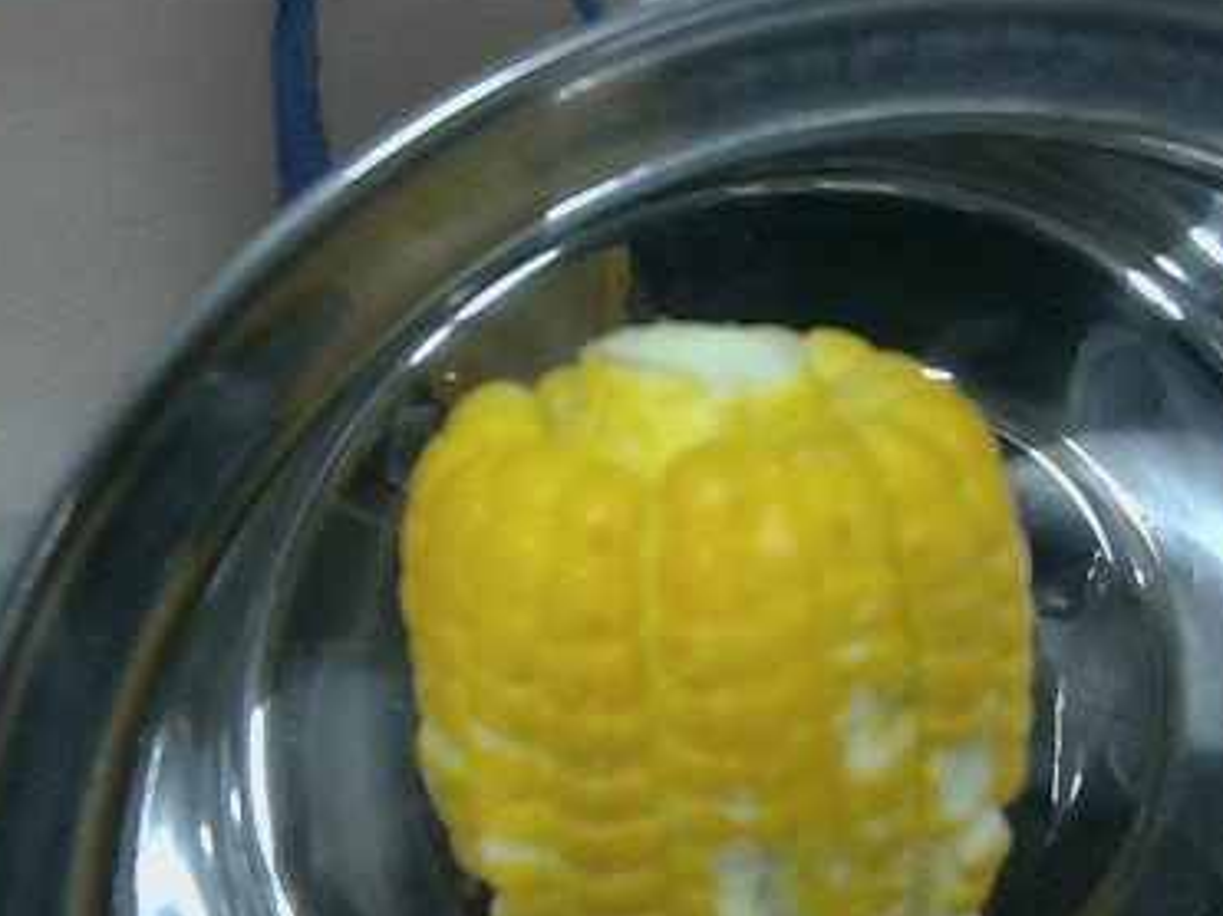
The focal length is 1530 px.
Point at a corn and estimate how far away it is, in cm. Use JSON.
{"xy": [723, 621], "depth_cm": 10.6}
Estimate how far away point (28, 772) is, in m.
0.170
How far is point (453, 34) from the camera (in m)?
0.289
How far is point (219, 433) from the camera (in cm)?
16.8
